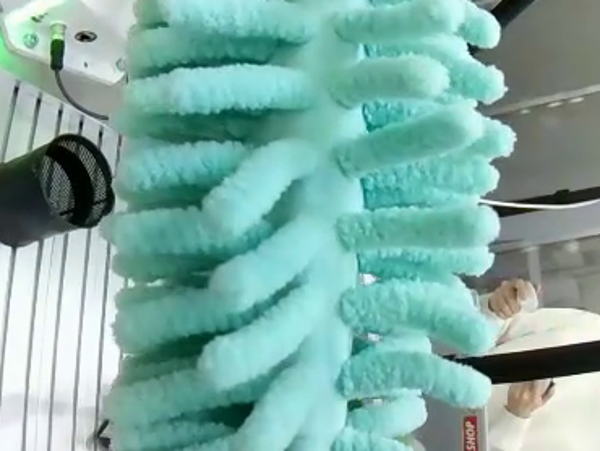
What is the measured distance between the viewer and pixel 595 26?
2198 mm

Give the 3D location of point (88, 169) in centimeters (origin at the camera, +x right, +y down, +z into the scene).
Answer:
(-18.3, -4.9, 48.6)

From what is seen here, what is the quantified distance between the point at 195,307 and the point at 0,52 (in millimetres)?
520

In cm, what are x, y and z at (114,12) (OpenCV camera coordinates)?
(-17.8, -21.2, 53.3)

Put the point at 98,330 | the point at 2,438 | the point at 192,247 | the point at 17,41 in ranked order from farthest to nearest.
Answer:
the point at 98,330
the point at 17,41
the point at 2,438
the point at 192,247

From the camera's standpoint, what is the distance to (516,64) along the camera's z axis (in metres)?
2.353

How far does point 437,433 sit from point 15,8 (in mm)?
762

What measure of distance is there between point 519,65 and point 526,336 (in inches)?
58.53

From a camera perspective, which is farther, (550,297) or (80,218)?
(550,297)

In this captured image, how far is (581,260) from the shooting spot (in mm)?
2291

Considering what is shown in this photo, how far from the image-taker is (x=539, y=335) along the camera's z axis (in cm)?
125.4

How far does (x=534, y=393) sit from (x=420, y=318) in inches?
44.97

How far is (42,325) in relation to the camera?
518 millimetres

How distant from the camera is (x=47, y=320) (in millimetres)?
524

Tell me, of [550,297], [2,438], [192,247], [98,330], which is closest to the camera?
[192,247]

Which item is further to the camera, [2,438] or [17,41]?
[17,41]

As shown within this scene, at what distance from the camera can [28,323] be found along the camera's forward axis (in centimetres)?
50.2

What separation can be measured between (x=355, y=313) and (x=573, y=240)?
248.9 centimetres

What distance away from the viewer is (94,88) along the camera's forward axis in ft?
2.012

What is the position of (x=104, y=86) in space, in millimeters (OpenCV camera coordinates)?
(-217, -158, 624)

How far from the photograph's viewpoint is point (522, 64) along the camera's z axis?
7.660ft

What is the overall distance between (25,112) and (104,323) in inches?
9.26

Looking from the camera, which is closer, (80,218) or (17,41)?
(80,218)
